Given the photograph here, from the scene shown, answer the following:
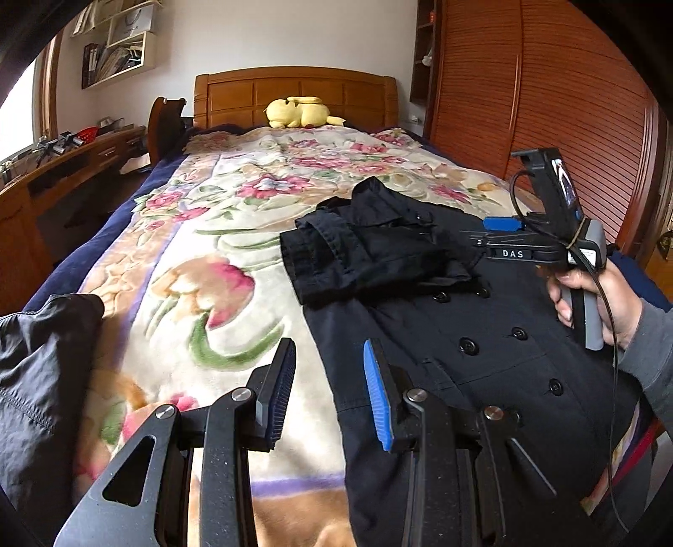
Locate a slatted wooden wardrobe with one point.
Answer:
(568,105)

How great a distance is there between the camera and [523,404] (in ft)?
0.578

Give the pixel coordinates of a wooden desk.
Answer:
[63,168]

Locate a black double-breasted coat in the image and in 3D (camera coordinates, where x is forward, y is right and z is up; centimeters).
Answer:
(484, 337), at (25.2, 17.5, -6.1)

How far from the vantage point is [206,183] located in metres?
0.666

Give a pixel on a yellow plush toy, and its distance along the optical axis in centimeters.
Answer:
[299,112], 121.0 centimeters

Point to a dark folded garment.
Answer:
(38, 379)

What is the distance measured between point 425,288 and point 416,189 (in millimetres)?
423

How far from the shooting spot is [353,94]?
1.392 m

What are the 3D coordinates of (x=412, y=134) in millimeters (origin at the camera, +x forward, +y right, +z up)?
(1385, 521, 932)

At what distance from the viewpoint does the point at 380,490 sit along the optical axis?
0.132 m

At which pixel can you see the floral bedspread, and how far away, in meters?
[219,253], 0.367 meters

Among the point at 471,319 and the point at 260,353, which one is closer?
the point at 260,353

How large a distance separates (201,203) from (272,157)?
0.442m

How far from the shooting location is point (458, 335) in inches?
10.02

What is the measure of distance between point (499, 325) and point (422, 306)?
106 millimetres

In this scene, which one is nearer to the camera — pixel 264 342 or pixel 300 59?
pixel 264 342

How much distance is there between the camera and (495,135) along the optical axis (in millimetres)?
896

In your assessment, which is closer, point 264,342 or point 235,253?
point 264,342

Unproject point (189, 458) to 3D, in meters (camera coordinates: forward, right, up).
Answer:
(0.060, -0.045, -0.056)

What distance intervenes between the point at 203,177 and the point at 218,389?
0.738 m

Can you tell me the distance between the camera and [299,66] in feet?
4.105

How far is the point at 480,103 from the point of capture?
905 mm
